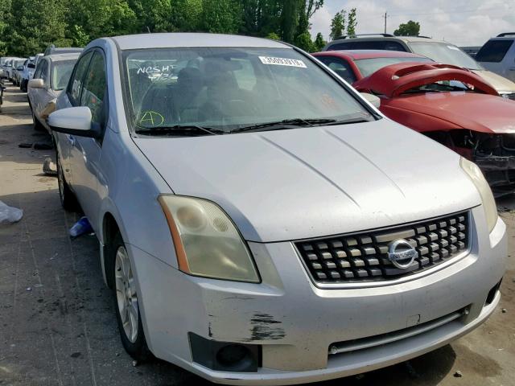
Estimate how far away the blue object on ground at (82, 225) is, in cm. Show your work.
Opposite edges: (69, 233), (91, 226)
Physical span ≈ 19.9 cm
Span in the image = √((91 − 69)² + (233 − 226)²) = 23 px
Focal length ≈ 560 px
Depth = focal length × physical span / span in the image = 560 × 19.9 / 23 = 484.5 cm
